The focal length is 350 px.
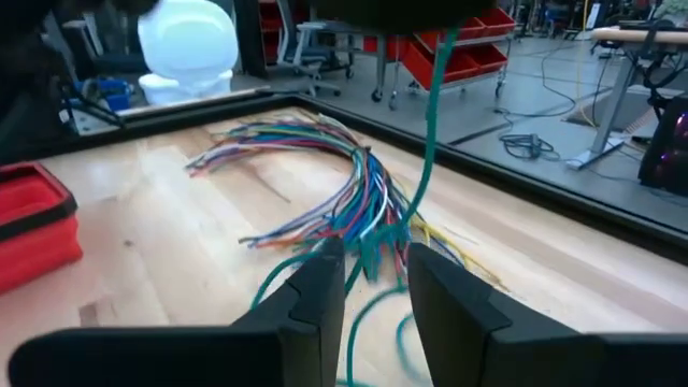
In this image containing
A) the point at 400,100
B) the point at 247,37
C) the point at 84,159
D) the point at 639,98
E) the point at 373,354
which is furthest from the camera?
the point at 247,37

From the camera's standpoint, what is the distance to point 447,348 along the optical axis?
0.244 ft

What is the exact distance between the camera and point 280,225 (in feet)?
1.007

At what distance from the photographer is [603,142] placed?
2.252 meters

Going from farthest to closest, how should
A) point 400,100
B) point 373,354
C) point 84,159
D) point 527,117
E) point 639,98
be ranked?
point 400,100
point 527,117
point 639,98
point 84,159
point 373,354

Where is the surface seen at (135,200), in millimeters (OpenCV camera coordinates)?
(-211, 5, 348)

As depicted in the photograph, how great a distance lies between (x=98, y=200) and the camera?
1.146 feet

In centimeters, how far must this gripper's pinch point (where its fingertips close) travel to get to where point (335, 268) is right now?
2.9

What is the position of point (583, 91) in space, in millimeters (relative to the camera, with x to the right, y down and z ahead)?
(2306, -1003, 3346)

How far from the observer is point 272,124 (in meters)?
0.515

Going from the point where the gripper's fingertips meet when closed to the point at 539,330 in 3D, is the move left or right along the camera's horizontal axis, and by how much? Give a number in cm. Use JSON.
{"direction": "right", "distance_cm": 2.1}

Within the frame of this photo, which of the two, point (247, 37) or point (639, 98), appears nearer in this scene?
point (639, 98)

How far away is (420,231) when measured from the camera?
0.288 metres

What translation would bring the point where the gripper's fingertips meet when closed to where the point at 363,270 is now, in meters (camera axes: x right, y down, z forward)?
(0.003, 0.036, 0.145)

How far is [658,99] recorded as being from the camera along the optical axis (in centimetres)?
187.0

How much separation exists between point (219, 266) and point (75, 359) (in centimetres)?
24.0

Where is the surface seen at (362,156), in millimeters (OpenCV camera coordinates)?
(19, -43, 387)

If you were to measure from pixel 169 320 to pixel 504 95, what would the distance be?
3809 mm

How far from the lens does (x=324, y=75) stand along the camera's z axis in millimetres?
3965

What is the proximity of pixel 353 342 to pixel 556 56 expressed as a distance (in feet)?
18.266

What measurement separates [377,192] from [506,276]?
0.420 feet

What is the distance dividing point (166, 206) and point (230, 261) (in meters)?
0.119

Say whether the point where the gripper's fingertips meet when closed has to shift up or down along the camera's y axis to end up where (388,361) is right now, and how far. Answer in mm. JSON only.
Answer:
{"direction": "down", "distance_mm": 73}

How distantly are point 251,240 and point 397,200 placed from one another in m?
0.130

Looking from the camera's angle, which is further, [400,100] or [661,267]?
[400,100]

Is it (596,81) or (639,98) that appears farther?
(596,81)

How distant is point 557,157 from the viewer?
224.8 cm
